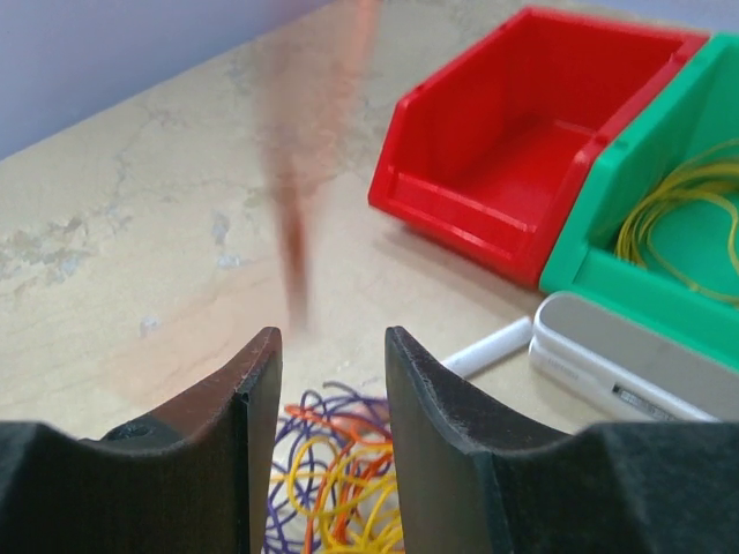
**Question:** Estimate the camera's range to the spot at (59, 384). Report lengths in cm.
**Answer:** It's about 29.8 centimetres away.

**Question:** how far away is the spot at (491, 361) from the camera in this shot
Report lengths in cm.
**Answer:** 26.5 centimetres.

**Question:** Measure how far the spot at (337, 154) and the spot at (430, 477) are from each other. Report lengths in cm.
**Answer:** It comes to 36.6 centimetres.

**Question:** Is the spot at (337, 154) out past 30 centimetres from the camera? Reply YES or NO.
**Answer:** YES

